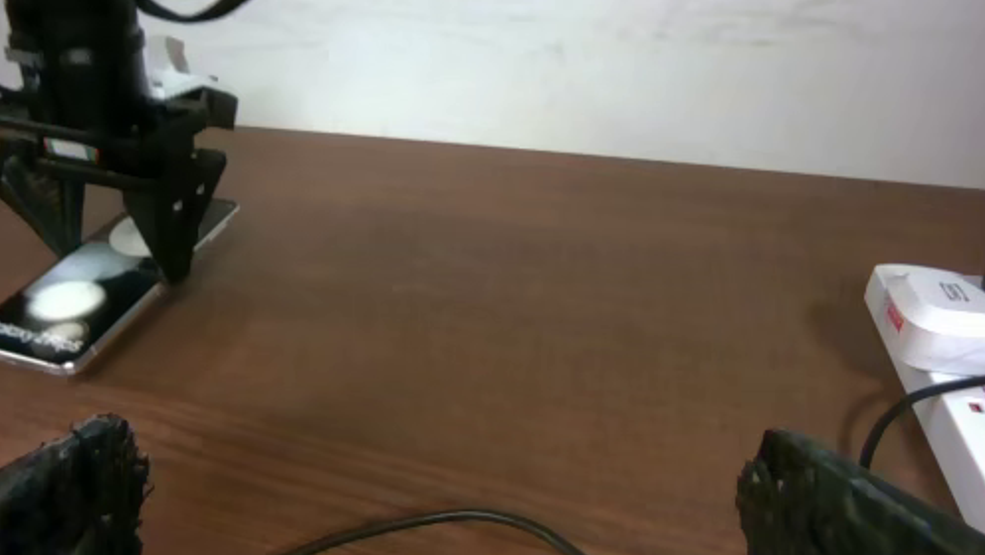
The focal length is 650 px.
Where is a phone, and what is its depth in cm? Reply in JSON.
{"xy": [56, 322], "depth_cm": 35.5}
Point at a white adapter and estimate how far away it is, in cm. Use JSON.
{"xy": [960, 330], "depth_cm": 30.2}
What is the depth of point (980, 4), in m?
0.486
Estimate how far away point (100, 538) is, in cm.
8.5
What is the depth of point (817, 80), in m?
0.539
